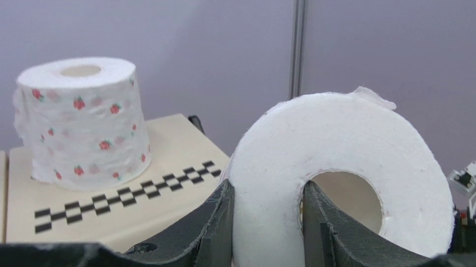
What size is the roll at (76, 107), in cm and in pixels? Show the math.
Real size ≈ 14.8 cm
Endpoints: (68, 59), (92, 190)
Size in the image = sqrt((92 - 68)^2 + (190 - 59)^2) = 133 px
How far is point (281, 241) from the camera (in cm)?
13.0
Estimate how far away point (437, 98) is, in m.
0.77
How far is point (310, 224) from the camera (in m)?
0.12
